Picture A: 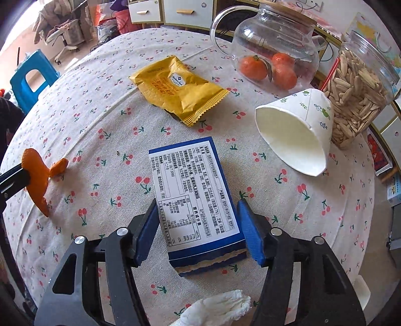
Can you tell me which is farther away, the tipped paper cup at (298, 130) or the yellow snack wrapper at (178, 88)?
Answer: Given the tipped paper cup at (298, 130) and the yellow snack wrapper at (178, 88), the farther one from the lens is the yellow snack wrapper.
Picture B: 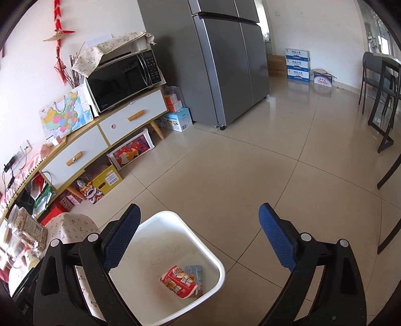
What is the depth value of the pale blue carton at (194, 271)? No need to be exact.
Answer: The range from the camera to the pale blue carton at (194, 271) is 15 in.
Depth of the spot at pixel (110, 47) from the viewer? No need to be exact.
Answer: In camera coordinates, the spot at pixel (110, 47) has a depth of 21 in.
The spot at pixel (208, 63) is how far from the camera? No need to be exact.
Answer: From the lens, the spot at pixel (208, 63) is about 30 in away.
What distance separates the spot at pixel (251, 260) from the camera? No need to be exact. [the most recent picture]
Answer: The spot at pixel (251, 260) is at a depth of 17 in.
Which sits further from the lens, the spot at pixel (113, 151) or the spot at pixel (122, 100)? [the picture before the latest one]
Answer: Between the spot at pixel (122, 100) and the spot at pixel (113, 151), the one lying at greater depth is the spot at pixel (122, 100).
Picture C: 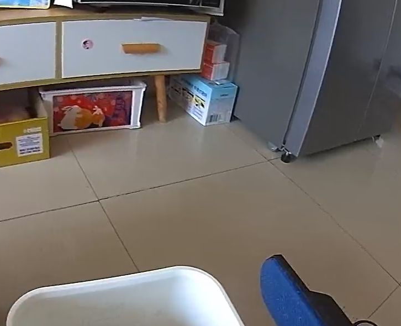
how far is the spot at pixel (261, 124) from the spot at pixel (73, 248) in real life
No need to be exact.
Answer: The vector from the spot at pixel (73, 248) to the spot at pixel (261, 124) has a length of 31 in.
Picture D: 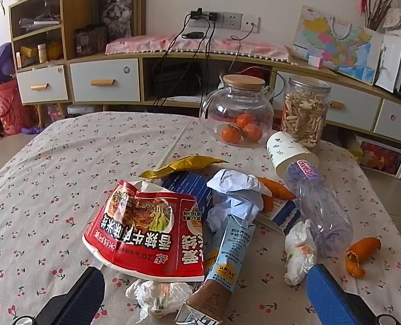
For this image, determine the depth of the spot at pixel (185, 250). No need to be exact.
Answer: In camera coordinates, the spot at pixel (185, 250) has a depth of 9 in.
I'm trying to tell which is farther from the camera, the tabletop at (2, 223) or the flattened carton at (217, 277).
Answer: Checking the tabletop at (2, 223) against the flattened carton at (217, 277), the farther from the camera turns out to be the tabletop.
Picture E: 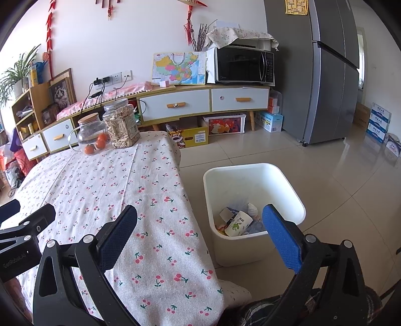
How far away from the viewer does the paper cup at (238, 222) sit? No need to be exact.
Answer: The camera depth at the paper cup at (238, 222) is 17 in.
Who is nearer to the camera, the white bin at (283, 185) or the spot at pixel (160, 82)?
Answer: Of the white bin at (283, 185) and the spot at pixel (160, 82), the camera is closer to the white bin at (283, 185).
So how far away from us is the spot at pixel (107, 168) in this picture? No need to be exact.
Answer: The spot at pixel (107, 168) is at a depth of 15 in.
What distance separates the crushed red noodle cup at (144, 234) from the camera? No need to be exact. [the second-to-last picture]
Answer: The crushed red noodle cup at (144, 234) appears at a camera distance of 9 in.
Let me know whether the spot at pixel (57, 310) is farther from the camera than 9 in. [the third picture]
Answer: Yes.
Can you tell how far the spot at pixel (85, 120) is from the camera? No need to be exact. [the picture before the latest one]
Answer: The distance between the camera and the spot at pixel (85, 120) comes out to 24 in.
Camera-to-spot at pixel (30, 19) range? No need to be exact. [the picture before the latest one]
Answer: The spot at pixel (30, 19) appears at a camera distance of 38 in.
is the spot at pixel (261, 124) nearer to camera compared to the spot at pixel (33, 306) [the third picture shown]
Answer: No.
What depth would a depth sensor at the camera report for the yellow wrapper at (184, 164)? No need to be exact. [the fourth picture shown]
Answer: The estimated depth of the yellow wrapper at (184, 164) from the camera is 14 in.
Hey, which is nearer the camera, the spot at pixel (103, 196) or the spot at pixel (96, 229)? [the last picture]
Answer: For the spot at pixel (103, 196) versus the spot at pixel (96, 229), closer to the camera is the spot at pixel (96, 229).
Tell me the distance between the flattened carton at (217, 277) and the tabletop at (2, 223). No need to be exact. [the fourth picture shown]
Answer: The 3D distance between the flattened carton at (217, 277) and the tabletop at (2, 223) comes to 13 in.
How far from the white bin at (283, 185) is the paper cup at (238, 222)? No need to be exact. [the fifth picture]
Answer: The straight-line distance between the paper cup at (238, 222) and the white bin at (283, 185) is 7 in.
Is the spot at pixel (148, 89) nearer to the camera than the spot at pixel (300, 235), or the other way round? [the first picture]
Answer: The spot at pixel (300, 235) and the spot at pixel (148, 89) differ in depth, and the closer of them is the spot at pixel (300, 235).
